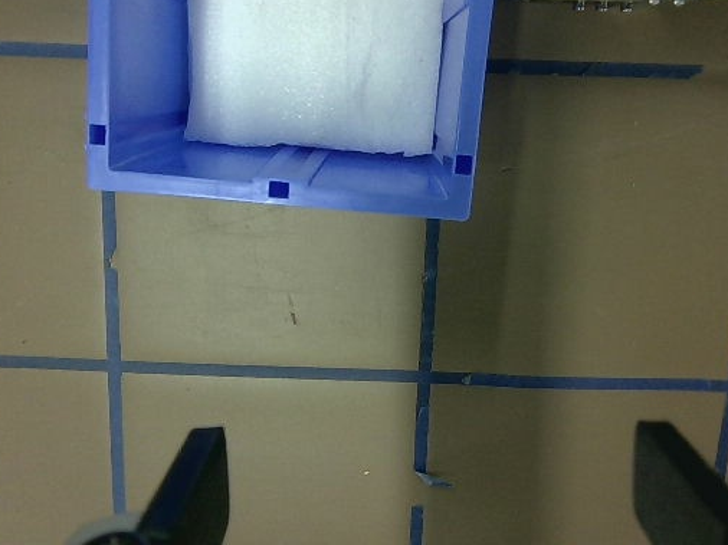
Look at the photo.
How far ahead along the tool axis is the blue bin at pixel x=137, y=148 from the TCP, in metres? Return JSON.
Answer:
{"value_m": 0.228}
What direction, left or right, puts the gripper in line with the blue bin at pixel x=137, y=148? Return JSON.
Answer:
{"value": "left"}
